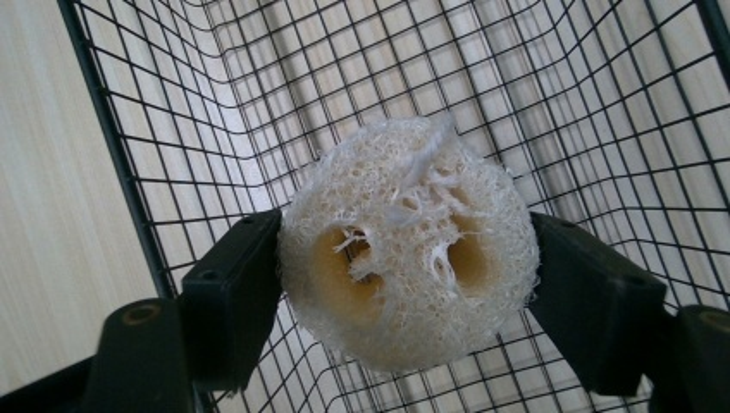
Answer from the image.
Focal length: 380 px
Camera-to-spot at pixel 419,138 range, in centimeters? Approximately 8 centimetres.
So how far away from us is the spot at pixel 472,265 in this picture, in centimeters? Approximately 8 centimetres.
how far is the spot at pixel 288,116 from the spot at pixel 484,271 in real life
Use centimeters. Approximately 13 centimetres.
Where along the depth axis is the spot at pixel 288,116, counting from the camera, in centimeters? Approximately 18 centimetres.
